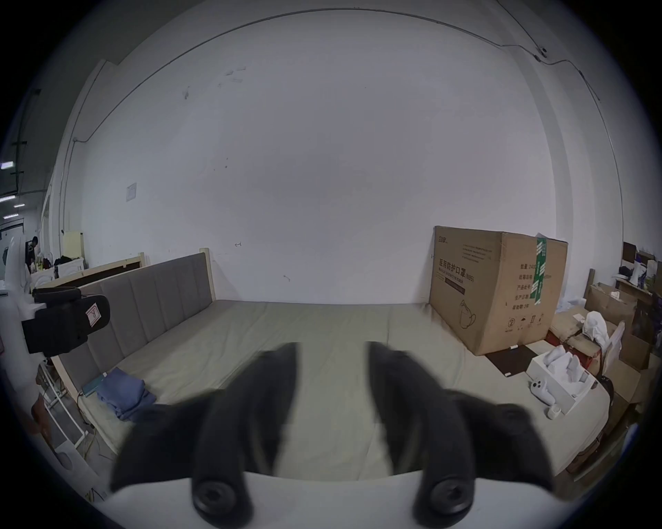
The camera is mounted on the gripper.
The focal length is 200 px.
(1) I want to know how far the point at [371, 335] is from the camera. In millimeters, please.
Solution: 831 millimeters
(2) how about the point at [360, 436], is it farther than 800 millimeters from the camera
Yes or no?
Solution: No
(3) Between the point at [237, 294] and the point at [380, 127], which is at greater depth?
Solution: The point at [237, 294]
